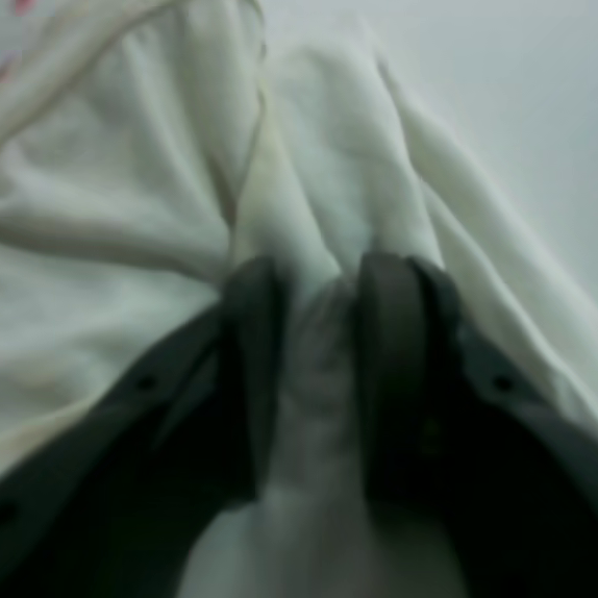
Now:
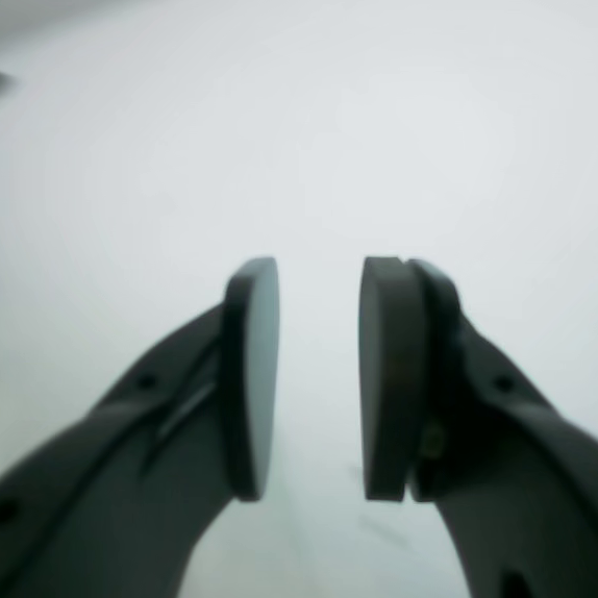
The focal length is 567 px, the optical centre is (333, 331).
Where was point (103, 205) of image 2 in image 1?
out of view
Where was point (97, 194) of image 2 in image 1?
out of view
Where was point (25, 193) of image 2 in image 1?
out of view
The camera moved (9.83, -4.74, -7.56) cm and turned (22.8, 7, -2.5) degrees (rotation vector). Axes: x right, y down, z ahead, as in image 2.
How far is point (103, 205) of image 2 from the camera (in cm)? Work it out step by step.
In image 1: out of view, so can't triangulate
Estimated depth ≈ 30.3 cm
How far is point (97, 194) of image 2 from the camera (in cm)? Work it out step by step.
In image 1: out of view, so can't triangulate
Estimated depth ≈ 31.1 cm
